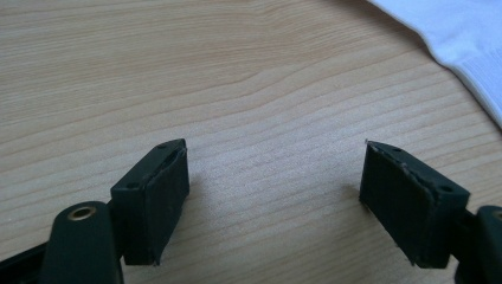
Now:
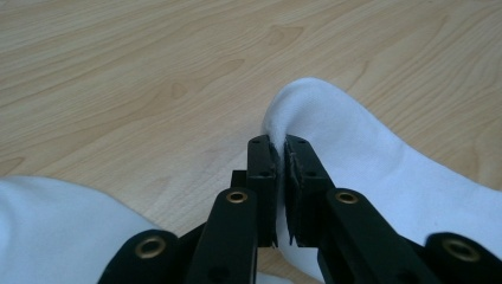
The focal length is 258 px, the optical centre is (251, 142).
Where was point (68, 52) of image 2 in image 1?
out of view
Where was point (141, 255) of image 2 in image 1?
on the gripper
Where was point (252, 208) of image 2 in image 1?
on the gripper
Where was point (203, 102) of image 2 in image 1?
out of view
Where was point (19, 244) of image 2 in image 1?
out of view
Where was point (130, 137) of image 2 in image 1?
out of view
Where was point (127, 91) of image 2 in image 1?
out of view
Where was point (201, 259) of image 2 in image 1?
on the gripper
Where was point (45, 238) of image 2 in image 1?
out of view
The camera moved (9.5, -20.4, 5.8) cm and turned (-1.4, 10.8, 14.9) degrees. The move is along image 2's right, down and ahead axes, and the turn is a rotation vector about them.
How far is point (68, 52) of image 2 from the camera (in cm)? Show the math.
Match in image 1: out of view, so can't triangulate
Depth ~ 20.4 cm
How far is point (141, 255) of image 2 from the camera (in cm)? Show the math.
Match in image 1: it moves with the camera, so can't triangulate
Depth ~ 5.5 cm
